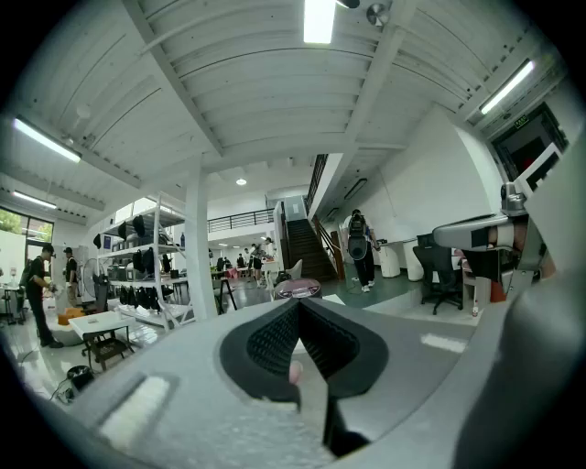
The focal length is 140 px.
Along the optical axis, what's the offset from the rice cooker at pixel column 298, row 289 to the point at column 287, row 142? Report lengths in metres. 1.13 meters.
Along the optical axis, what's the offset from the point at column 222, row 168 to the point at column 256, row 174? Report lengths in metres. 5.09 meters.
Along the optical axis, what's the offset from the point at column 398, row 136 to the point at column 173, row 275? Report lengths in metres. -0.37 meters.
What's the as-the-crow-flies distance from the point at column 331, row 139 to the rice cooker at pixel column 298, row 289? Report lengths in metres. 2.09 meters.
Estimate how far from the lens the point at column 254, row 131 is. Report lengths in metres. 1.63 meters.
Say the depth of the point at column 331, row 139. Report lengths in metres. 1.81 meters.
